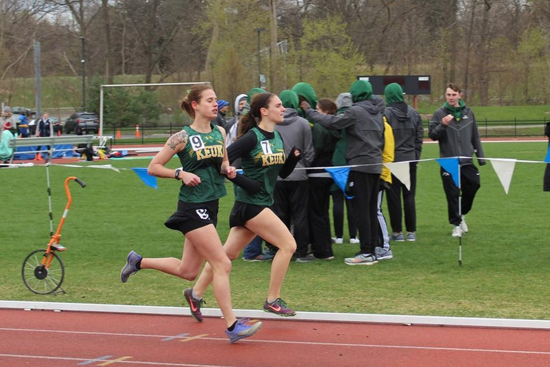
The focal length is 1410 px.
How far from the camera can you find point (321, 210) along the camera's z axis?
57.1 ft

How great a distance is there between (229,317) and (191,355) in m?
0.58

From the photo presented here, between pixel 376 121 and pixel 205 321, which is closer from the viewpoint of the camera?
pixel 205 321

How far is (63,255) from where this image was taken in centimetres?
1859

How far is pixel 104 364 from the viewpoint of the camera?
34.1ft

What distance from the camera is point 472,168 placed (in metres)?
19.1

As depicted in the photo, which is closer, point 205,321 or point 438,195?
point 205,321

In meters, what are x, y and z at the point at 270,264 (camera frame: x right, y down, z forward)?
(-0.06, 0.99, 17.28)

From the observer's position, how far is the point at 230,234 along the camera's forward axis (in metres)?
12.4

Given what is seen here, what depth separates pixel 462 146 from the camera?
19.1 m

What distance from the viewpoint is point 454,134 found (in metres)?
19.0

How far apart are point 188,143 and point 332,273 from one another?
518cm

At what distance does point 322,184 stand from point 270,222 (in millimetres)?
5428

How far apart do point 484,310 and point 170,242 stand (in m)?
8.01

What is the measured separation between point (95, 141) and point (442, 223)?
49813 mm

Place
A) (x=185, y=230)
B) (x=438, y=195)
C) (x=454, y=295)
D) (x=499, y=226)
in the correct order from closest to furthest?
(x=185, y=230) → (x=454, y=295) → (x=499, y=226) → (x=438, y=195)

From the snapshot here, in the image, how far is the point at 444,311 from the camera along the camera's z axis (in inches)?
498

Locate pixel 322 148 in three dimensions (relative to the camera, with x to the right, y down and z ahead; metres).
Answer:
(0.59, -0.43, 17.60)

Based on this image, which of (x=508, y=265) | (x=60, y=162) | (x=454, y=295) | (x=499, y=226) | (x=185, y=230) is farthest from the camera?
(x=60, y=162)

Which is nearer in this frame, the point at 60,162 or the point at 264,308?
the point at 264,308

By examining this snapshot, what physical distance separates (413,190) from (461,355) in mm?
9562

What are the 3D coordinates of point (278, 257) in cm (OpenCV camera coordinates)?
(3, 63, 1210)

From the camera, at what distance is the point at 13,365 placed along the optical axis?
409 inches
